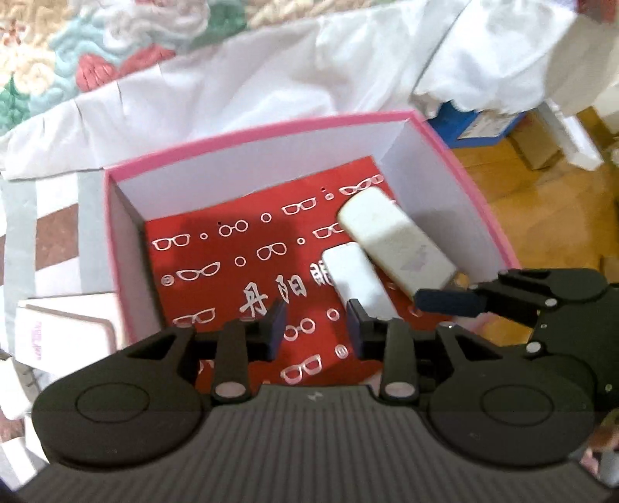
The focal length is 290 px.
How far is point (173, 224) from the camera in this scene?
0.24 metres

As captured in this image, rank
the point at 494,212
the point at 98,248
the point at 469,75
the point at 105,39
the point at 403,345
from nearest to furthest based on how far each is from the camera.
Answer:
the point at 403,345 → the point at 105,39 → the point at 98,248 → the point at 469,75 → the point at 494,212

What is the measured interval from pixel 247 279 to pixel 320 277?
0.06 m

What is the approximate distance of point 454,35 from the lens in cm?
29.1

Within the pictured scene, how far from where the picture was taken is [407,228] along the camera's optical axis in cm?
27.2

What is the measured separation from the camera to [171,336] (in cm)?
8.4

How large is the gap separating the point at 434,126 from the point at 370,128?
22.1cm

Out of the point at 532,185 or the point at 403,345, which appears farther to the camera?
the point at 532,185

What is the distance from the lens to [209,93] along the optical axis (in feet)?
0.86

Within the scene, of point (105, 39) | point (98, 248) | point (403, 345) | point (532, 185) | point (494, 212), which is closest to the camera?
point (403, 345)

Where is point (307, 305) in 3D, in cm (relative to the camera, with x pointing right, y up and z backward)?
(-0.4, -5.6, -24.2)

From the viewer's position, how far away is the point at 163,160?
183mm

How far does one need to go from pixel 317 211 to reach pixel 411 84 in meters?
0.24

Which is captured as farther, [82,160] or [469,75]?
[469,75]

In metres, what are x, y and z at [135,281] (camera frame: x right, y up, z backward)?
(-0.121, -0.029, -0.172)

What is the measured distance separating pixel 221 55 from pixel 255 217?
0.17 meters

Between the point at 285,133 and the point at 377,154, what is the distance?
133 millimetres

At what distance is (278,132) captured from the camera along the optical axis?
0.22 metres

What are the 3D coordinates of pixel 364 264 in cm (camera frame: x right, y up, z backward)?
(4.8, -2.3, -26.0)

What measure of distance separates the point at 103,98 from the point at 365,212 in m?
0.29

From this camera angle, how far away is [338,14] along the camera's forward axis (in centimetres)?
22.3

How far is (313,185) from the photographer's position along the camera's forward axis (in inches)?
11.57
